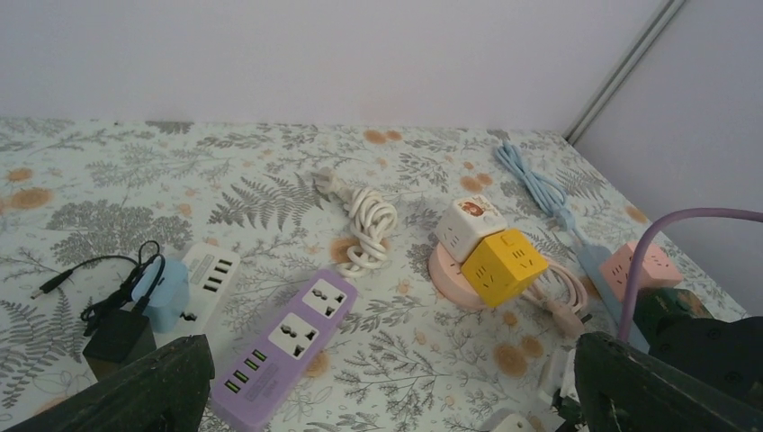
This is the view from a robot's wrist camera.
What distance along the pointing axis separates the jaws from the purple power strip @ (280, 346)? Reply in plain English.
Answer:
In the pointing direction, the distance still to close between the jaws and the purple power strip @ (280, 346) is 18 cm.
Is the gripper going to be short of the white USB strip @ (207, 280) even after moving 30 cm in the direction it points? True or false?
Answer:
false
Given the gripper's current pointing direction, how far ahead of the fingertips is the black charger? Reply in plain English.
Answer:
Ignoring sideways offset, the black charger is ahead of the fingertips along the tool axis by 12 cm.
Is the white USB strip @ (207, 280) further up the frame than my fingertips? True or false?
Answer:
True.
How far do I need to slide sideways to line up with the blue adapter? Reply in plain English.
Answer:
The arm's lateral step to align the jaws with the blue adapter is 17 cm to the left.
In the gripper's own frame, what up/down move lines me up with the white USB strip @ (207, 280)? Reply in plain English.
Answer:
The gripper's vertical error to the white USB strip @ (207, 280), expressed in its own frame, is 13 cm down.
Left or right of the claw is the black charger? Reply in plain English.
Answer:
The side of the gripper that the black charger is on is the left.
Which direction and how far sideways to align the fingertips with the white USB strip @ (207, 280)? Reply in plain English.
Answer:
The left/right displacement of the white USB strip @ (207, 280) relative to the tool tip is 17 cm to the left.
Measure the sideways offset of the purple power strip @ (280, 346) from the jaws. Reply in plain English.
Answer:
The sideways correction needed to align the end effector with the purple power strip @ (280, 346) is 9 cm to the left.
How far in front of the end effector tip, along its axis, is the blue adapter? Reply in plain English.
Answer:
Counting only the direction the gripper points, the blue adapter is ahead of the jaw tips by 17 cm.
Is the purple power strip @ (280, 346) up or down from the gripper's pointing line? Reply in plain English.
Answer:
For pointing at the purple power strip @ (280, 346), the required vertical shift in the gripper frame is down.
